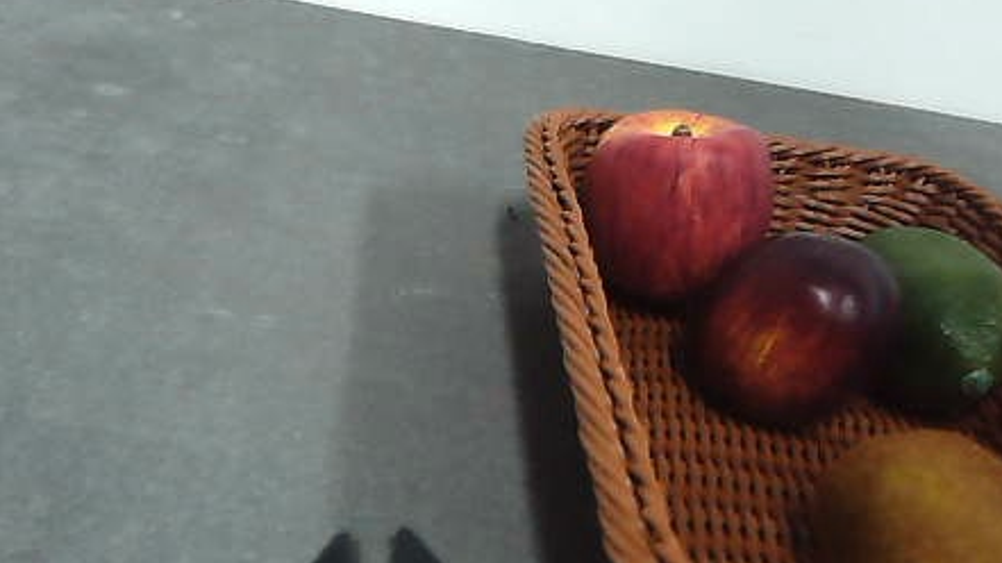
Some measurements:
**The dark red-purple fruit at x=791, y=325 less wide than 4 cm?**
No.

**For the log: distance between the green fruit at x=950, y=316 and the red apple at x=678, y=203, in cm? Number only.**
9.5

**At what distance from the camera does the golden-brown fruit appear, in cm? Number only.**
24.9

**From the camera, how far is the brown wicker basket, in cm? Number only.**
30.7

